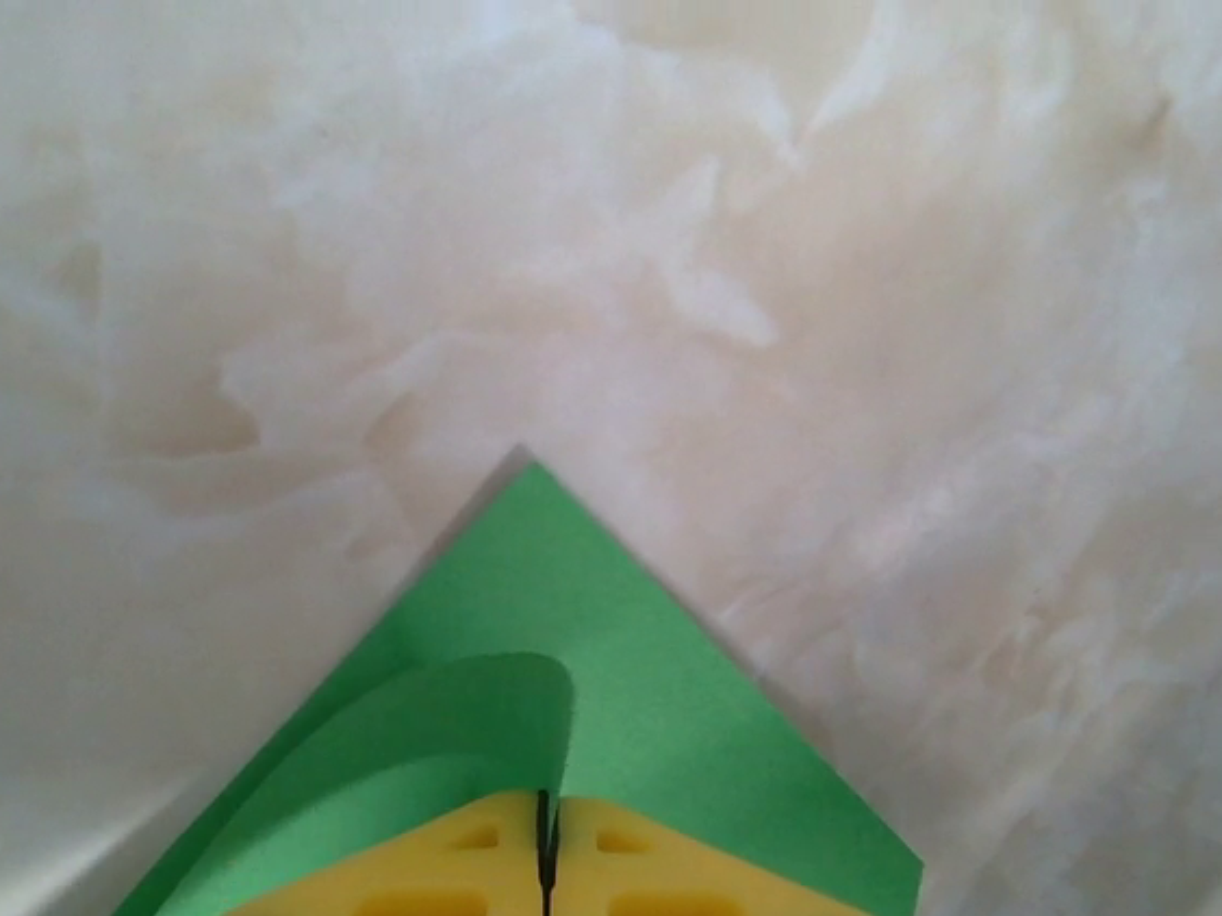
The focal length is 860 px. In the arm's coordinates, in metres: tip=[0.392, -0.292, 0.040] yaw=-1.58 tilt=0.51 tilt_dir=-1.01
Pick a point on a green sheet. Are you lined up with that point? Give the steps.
Green sheet: at (537, 663)
Going straight down, the gripper lands at: (487, 766)
Error right in the picture ≈ 0.008 m
Error up in the picture ≈ 0.013 m
Picture right, in the arm's axes = (cos(yaw), sin(yaw)) = (cos(-1.58), sin(-1.58)) = (-0.009, -1.000)
Picture up, in the arm's axes = (-sin(yaw), cos(yaw)) = (1.000, -0.009)
Move = error right × picture right + error up × picture up = 0.008 × (-0.009, -1.000) + 0.013 × (1.000, -0.009) = (0.013, -0.008) m
Goal = tip + move = (0.392, -0.292) + (0.013, -0.008) = (0.405, -0.300) m
Distance to move = √(0.013² + (-0.008)²) = 0.015 m
Lined up (within 0.02 m)? 0.015 < 0.02, so yes
